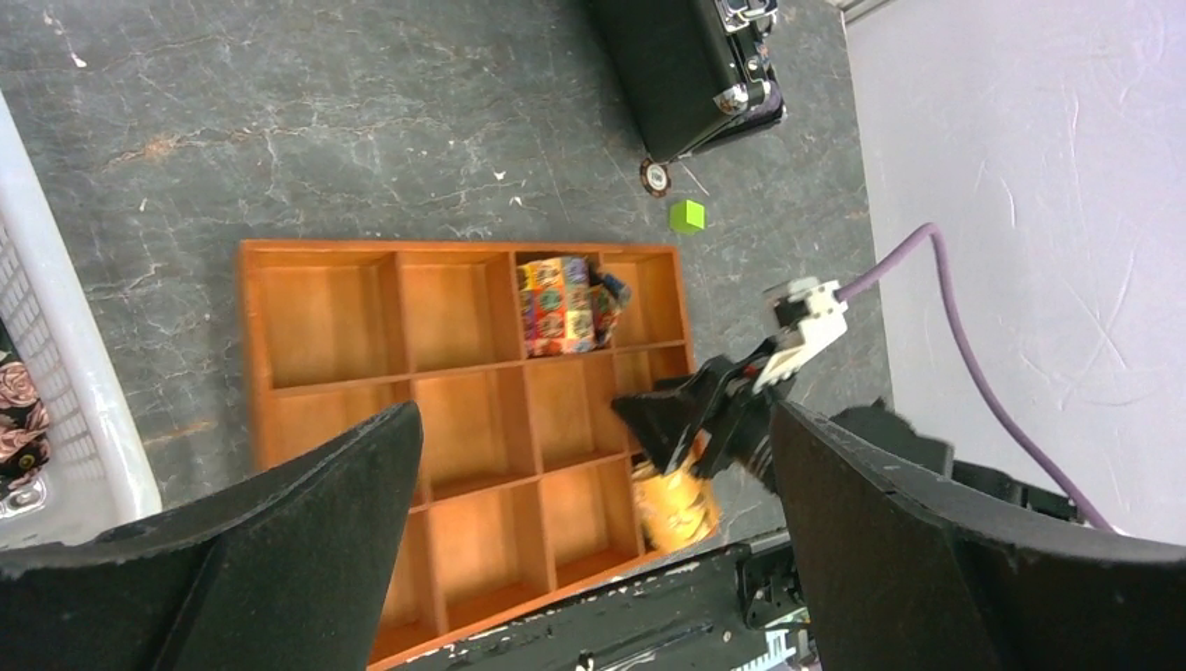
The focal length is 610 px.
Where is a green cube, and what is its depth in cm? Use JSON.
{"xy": [686, 220], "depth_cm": 60.0}
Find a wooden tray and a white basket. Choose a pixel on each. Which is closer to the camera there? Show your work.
Wooden tray: at (381, 320), depth ≈ 41.6 cm
White basket: at (97, 418), depth ≈ 24.4 cm
Comparison: 24.4 < 41.6
Closer: white basket
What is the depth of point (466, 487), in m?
0.43
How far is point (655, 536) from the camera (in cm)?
48.1
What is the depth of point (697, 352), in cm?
61.8
